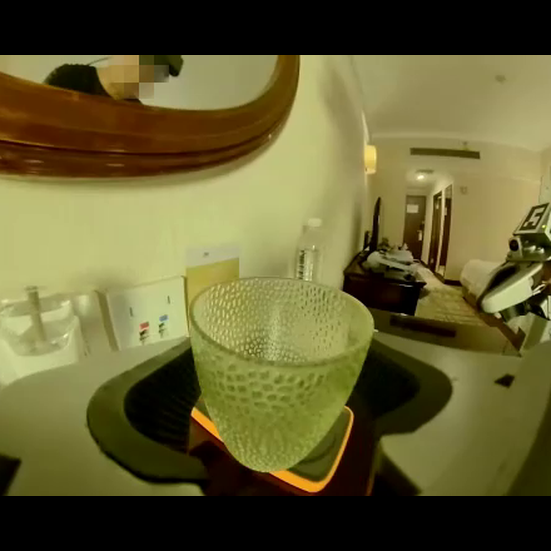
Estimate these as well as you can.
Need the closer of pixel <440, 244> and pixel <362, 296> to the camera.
pixel <362, 296>
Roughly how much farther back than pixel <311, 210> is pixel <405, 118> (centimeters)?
159.2
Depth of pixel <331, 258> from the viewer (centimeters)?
83.7
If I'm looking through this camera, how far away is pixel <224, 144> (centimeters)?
19.4
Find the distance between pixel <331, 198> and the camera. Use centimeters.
71.3
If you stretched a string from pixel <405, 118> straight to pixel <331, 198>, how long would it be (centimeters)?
330.7
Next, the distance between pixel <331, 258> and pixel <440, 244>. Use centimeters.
385.0
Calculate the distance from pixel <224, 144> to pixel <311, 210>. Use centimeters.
38.7
